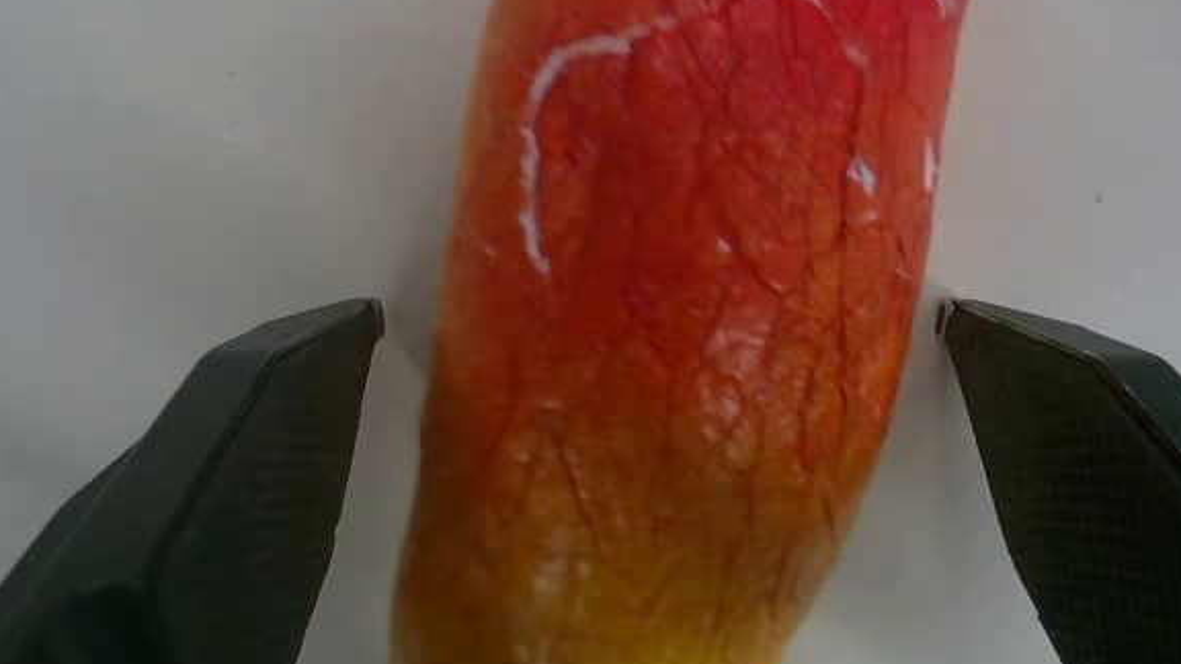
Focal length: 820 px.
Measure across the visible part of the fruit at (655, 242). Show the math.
Actual span ~ 4.5 cm
Edge pixels: (457, 206), (919, 292)
Span in the image = sqrt((919 - 457)**2 + (292 - 206)**2) = 470 px
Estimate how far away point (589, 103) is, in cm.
6.7
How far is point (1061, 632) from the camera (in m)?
0.076
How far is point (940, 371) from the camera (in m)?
0.099
